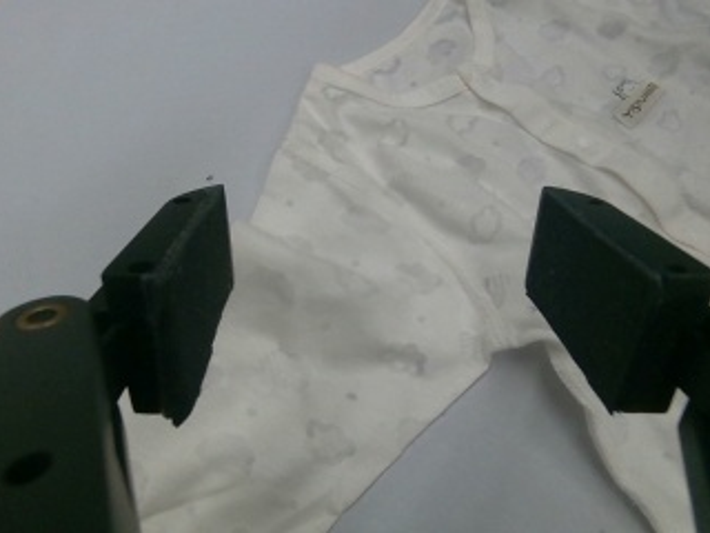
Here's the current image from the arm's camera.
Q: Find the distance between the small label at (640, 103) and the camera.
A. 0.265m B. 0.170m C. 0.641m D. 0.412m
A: A
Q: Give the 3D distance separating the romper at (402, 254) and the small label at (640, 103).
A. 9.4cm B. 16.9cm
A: B
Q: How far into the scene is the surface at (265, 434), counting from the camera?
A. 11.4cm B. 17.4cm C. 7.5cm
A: B
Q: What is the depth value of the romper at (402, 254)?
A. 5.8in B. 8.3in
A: B
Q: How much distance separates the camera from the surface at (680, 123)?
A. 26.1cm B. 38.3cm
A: A
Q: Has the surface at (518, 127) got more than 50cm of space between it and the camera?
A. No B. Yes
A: A
